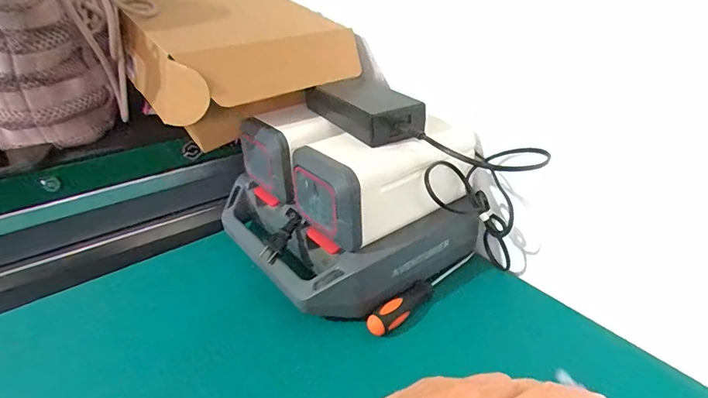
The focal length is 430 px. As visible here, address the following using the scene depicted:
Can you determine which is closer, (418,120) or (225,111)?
(418,120)

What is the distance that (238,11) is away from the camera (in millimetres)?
605

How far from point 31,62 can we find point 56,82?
34 mm

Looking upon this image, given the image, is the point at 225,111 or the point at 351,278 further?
the point at 225,111

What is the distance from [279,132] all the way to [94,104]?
0.282m

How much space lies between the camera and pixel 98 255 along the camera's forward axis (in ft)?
2.045

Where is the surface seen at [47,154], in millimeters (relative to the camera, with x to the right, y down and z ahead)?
(-412, -60, 581)

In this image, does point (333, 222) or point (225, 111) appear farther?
point (225, 111)

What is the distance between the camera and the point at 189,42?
1.995ft

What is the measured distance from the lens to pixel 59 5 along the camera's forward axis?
466 millimetres

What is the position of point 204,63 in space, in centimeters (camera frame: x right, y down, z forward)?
(-19.6, -17.7, 56.5)

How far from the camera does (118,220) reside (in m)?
0.627

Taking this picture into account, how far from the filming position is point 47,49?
51.2cm

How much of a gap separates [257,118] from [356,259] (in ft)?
0.789

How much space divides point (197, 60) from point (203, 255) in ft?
0.862

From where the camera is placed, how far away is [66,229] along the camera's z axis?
0.587 metres

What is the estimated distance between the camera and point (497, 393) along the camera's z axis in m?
0.232

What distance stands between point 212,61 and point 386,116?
10.37 inches

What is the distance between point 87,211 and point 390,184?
17.08 inches

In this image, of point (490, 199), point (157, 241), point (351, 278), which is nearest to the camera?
point (351, 278)

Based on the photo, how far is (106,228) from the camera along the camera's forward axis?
62.2cm

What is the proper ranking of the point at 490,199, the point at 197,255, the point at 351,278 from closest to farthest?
1. the point at 351,278
2. the point at 490,199
3. the point at 197,255

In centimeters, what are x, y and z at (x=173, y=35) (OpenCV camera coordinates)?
(-23.8, -21.7, 57.1)
